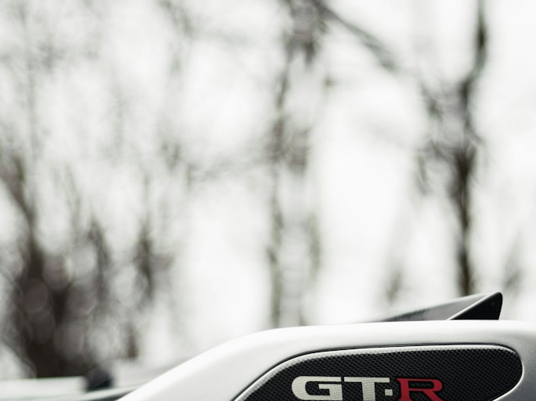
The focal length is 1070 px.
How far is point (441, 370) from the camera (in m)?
0.597
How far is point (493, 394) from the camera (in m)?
0.596
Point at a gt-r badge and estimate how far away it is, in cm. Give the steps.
Position in the image: (365, 388)
Endpoints: (291, 386), (441, 388)
Size in the image = sqrt((441 - 291)**2 + (388 - 386)**2) = 150 px
Physical size ~ 8.3 cm
Distance from the camera = focal length * physical size / size in the image = 1070 * 8.3 / 150 = 59.2 cm
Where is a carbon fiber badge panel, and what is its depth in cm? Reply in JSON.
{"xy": [357, 400], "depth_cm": 59.0}
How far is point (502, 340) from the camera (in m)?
0.603
